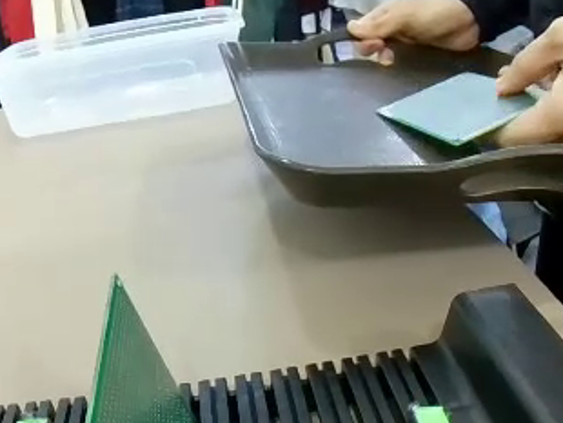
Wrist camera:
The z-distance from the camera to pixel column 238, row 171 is twenty-two inches.
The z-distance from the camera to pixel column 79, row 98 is thirty inches.
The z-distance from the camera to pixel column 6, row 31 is seventy-nine inches.
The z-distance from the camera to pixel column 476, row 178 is thirteen inches.
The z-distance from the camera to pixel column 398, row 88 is twenty-two inches.
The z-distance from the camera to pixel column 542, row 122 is fourteen inches.
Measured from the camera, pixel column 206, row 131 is twenty-seven inches away.
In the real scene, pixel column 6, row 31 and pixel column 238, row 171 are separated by seventy inches, point to point.
